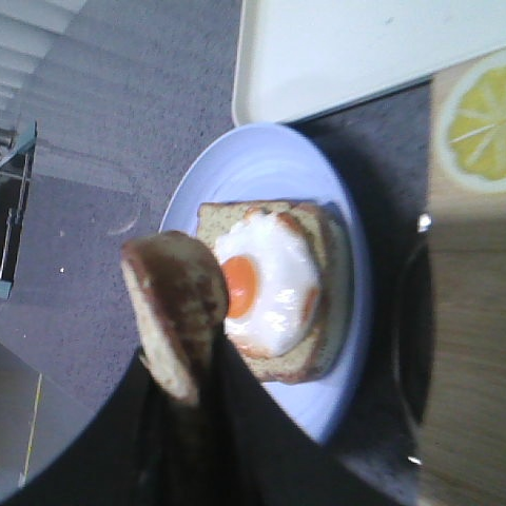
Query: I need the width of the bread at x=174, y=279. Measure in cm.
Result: About 1.9 cm across.
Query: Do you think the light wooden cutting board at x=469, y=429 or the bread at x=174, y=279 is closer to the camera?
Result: Going with the bread.
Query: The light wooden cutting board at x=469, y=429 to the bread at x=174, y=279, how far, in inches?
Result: 6.4 in or so.
